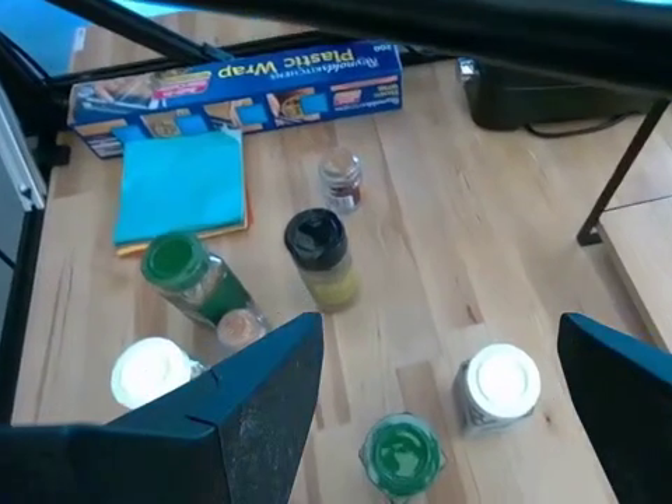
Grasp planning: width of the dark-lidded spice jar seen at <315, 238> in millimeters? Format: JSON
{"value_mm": 40}
